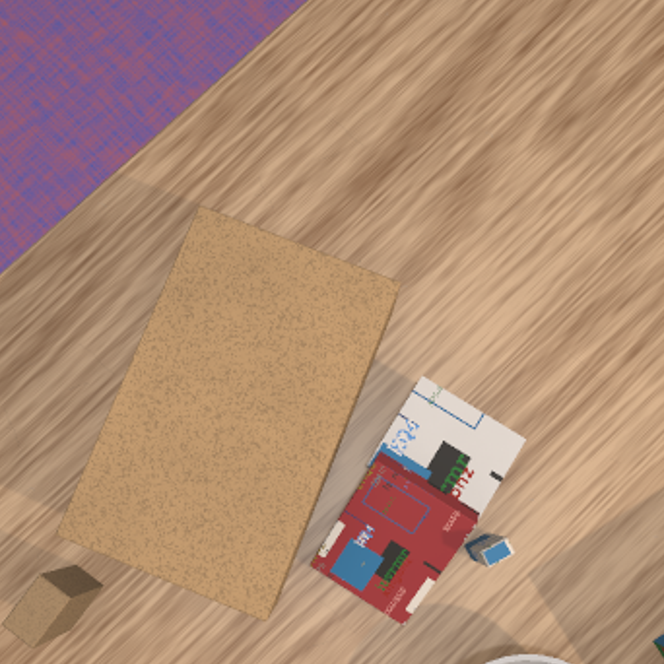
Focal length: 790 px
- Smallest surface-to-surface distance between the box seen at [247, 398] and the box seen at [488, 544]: 85 mm
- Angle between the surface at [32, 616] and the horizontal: 0°
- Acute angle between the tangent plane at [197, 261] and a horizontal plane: 0°
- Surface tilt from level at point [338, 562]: 29°
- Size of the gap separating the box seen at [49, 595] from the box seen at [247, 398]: 22 mm
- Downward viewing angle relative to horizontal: 78°
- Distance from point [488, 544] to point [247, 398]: 141 mm
